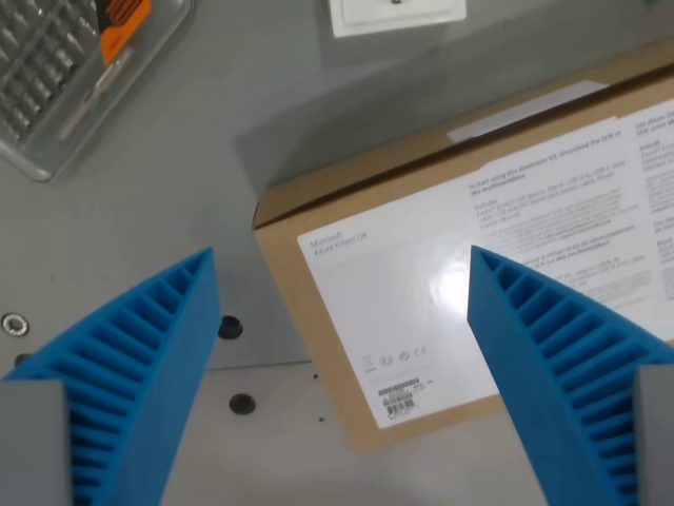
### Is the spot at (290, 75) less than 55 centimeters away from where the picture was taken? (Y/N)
Y

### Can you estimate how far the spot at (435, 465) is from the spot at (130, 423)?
40.0 centimeters

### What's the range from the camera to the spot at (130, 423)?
9.8 centimeters

